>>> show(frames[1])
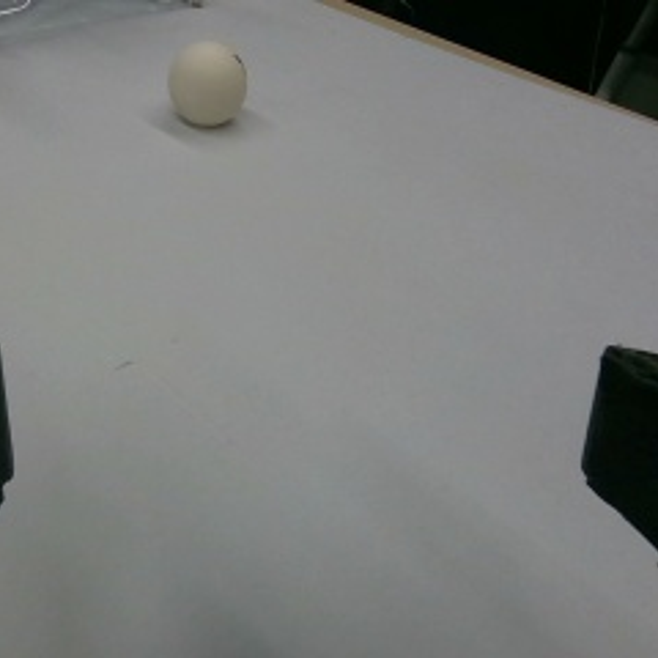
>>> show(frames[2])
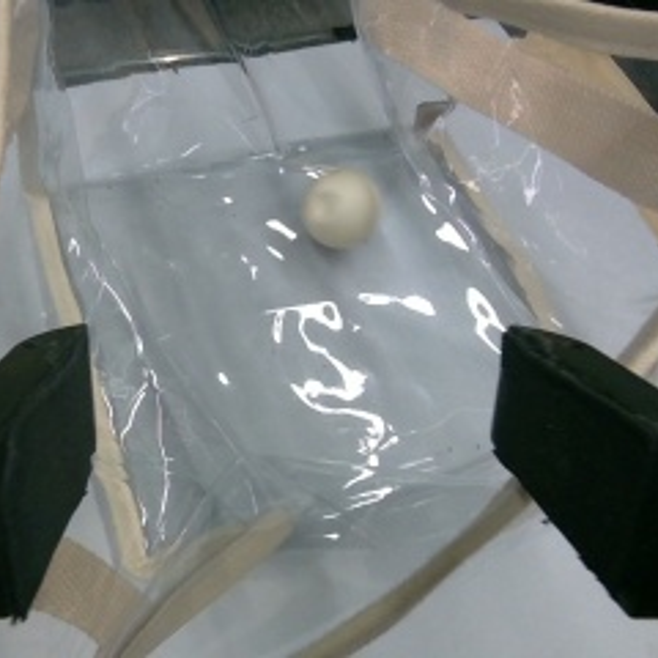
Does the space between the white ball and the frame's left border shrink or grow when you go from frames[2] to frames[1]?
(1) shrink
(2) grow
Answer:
(1)
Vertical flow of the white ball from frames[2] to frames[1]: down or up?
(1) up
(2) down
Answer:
(1)
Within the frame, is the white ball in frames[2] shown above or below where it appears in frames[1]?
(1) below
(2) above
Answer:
(1)
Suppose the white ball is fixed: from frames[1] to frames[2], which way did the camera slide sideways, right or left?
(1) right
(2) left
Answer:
(2)
